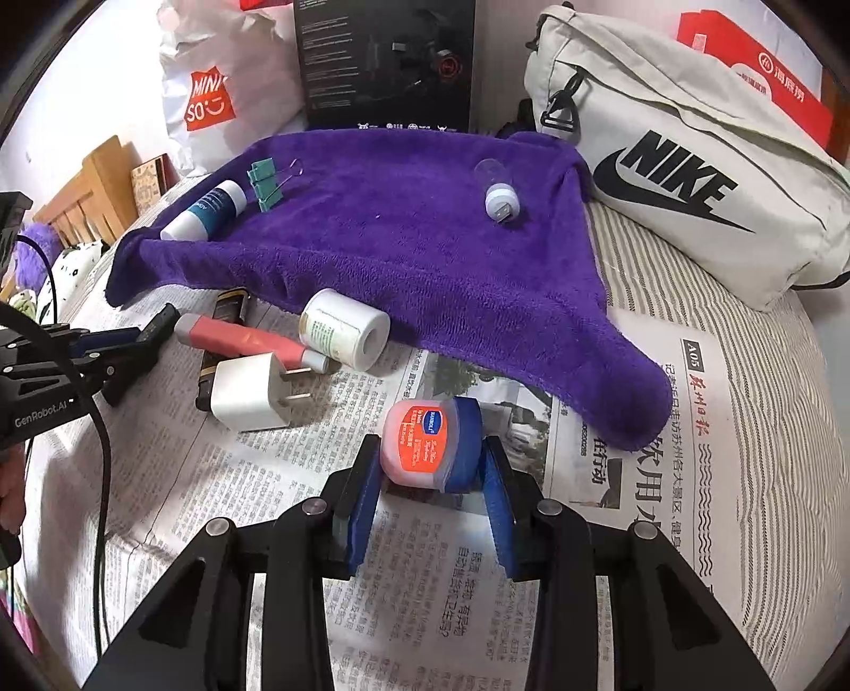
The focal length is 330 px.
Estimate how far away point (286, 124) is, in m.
0.315
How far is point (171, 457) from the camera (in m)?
0.119
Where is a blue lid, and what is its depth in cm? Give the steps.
Location: (470, 428)
Edges: (459, 493), (469, 398)
Size in pixels = sqrt((469 - 459)**2 + (493 - 398)**2) = 96 px
Physical size ~ 3.5 cm
Distance from the camera = focal length * physical size / size in pixels = 330 * 3.5 / 96 = 12.0 cm
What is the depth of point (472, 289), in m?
0.126
